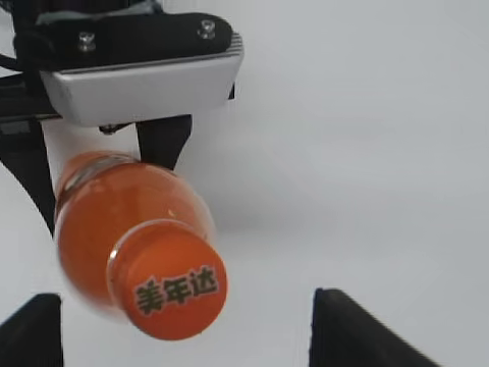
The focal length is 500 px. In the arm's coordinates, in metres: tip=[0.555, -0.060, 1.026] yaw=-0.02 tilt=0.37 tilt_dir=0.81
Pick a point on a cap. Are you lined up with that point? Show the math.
Cap: pixel (173, 280)
Going straight down, the gripper lands at: (179, 315)
Offset right in the picture ≈ -0.001 m
Offset up in the picture ≈ 0.010 m
Picture right, in the arm's axes = (cos(yaw), sin(yaw)) = (cos(-0.02), sin(-0.02)) = (1.000, -0.020)
Picture up, in the arm's axes = (-sin(yaw), cos(yaw)) = (0.020, 1.000)
Move = offset right × picture right + offset up × picture up = -0.001 × (1.000, -0.020) + 0.010 × (0.020, 1.000) = (-0.001, 0.010) m
New position = tip + move = (0.555, -0.060) + (-0.001, 0.010) = (0.554, -0.050) m
Distance to move = √((-0.001)² + 0.010²) = 0.010 m
Lined up (within 0.02 m)? 0.010 < 0.02, so yes
